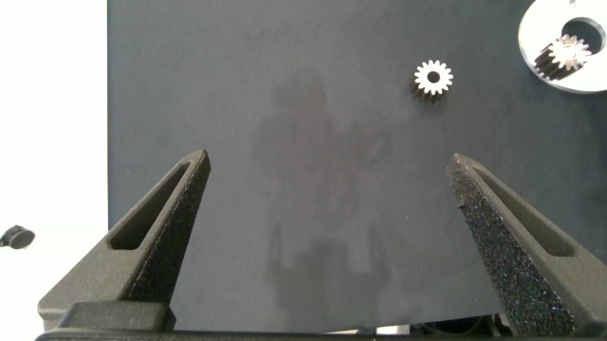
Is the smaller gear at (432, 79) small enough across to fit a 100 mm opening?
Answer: yes
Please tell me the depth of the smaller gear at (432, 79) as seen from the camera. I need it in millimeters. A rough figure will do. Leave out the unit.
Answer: 363
